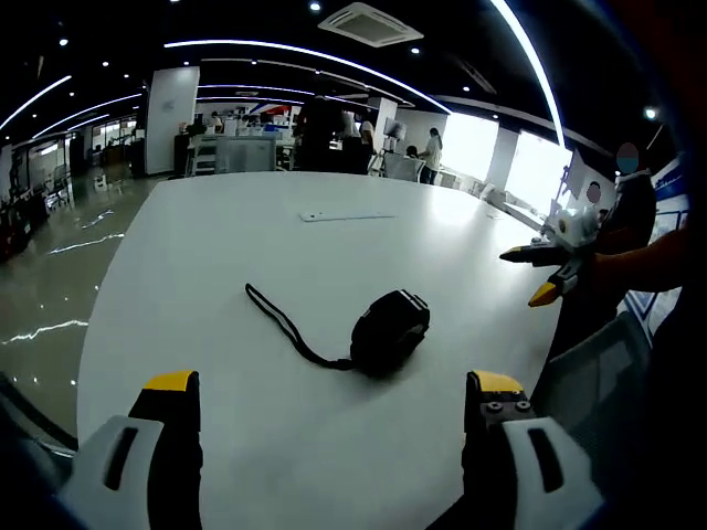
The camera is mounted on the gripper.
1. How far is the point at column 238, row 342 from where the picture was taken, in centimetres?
24 cm
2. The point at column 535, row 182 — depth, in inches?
151 in
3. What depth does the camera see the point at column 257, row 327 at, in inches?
10 in
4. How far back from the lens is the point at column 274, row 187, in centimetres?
79 cm
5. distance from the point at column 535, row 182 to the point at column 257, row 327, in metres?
6.17 m
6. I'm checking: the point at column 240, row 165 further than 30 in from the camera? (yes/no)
yes
